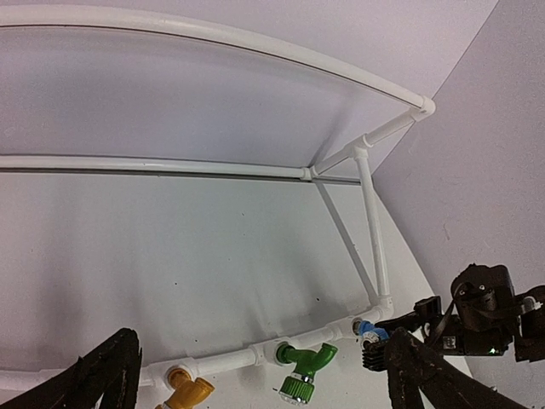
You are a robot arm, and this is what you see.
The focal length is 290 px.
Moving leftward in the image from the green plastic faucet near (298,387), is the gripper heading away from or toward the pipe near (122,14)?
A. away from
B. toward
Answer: B. toward
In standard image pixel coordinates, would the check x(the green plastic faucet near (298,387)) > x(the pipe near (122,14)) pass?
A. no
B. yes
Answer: B. yes
